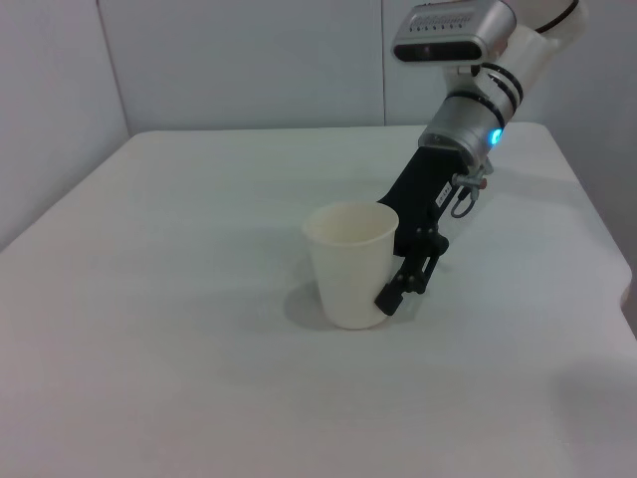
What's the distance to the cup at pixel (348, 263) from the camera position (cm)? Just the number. 42.9
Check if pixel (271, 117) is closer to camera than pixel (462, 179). No
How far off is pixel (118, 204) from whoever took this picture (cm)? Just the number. 70.0
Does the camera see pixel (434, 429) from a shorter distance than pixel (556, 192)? Yes
